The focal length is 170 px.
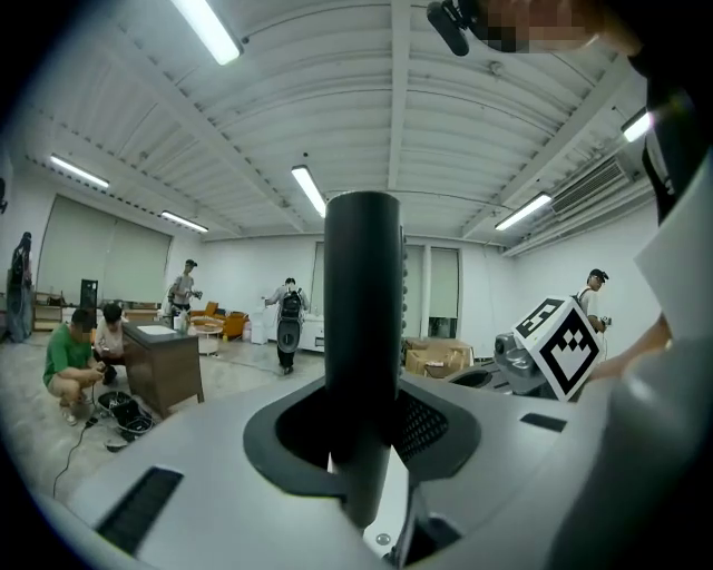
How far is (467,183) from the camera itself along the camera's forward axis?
191.4 centimetres

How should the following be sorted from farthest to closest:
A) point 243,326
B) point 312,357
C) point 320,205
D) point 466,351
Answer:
point 243,326 > point 312,357 > point 320,205 > point 466,351

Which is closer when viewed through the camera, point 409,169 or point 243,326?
point 409,169

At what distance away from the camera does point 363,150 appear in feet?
5.430

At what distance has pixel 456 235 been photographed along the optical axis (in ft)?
10.848

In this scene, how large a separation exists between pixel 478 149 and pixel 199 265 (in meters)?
6.921

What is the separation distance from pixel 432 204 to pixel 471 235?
1.467m

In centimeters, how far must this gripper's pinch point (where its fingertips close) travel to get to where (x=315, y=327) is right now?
328.7

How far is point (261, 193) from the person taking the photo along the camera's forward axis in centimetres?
219.9

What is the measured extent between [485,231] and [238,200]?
5164 mm

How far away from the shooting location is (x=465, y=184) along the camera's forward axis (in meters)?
1.954

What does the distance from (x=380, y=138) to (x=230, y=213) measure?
11.466 ft

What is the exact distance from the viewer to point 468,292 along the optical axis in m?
3.360

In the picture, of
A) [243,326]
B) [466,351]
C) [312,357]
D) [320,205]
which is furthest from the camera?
[243,326]

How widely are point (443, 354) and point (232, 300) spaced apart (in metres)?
5.031

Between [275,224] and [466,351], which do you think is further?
[275,224]

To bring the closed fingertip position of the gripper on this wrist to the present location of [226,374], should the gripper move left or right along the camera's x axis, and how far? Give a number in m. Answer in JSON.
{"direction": "left", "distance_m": 1.868}

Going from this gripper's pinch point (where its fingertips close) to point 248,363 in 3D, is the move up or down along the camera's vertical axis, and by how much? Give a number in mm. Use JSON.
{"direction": "down", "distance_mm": 1264}

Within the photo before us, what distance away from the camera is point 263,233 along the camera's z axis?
3856 mm

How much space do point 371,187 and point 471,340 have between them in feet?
12.267

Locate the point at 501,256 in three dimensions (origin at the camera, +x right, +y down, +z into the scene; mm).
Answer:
(3512, -728, 3286)

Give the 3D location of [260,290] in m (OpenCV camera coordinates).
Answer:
(-2.428, 0.084, 3.922)

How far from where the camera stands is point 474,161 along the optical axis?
1518 mm

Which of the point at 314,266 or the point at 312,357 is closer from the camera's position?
the point at 312,357

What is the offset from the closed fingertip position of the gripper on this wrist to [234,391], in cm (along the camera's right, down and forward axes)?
(-148.7, 122.3, 147.6)

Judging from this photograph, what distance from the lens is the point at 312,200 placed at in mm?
2245

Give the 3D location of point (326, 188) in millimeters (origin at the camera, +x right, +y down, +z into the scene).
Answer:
(-465, -1565, 2438)
